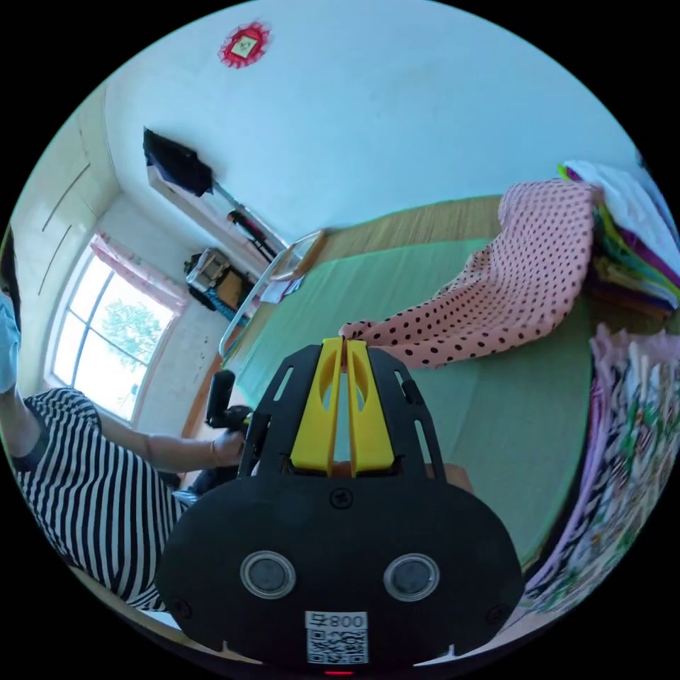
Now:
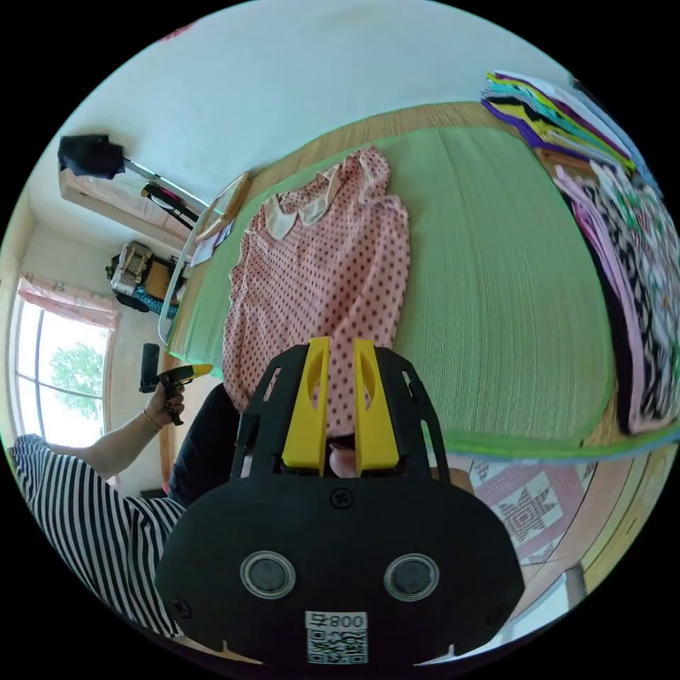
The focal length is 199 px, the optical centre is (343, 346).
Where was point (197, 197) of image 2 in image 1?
[277, 236]
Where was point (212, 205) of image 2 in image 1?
[289, 248]
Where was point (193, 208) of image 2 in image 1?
[273, 244]
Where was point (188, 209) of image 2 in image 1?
[268, 244]
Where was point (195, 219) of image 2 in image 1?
[274, 255]
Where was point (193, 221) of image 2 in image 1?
[272, 256]
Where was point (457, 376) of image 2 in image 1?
hidden
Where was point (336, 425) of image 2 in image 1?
hidden
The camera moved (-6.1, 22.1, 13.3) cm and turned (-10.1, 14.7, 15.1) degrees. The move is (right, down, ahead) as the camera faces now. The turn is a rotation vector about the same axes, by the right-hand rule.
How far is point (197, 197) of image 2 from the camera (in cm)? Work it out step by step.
Match in image 1: (277, 236)
Lens distortion: too large to triangulate
Depth ≈ 127.6 cm
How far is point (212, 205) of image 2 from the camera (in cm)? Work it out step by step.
Match in image 1: (289, 248)
Lens distortion: too large to triangulate
Depth ≈ 126.5 cm
